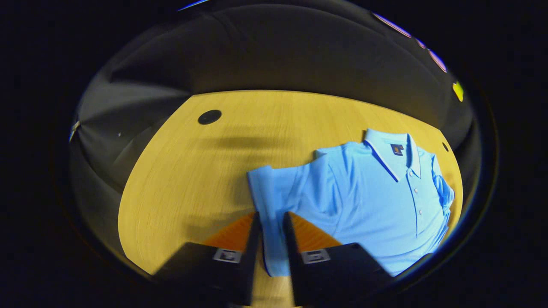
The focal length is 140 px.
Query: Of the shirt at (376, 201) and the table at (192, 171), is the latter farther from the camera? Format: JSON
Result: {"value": true}
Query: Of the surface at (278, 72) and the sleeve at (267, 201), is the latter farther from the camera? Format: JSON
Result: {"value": false}
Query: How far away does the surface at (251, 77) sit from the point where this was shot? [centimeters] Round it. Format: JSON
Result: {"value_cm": 28}
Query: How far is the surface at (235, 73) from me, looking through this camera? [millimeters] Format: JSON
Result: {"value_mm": 266}
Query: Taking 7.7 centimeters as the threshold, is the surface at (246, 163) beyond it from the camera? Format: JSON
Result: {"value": true}
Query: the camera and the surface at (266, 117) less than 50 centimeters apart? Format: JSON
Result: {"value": true}
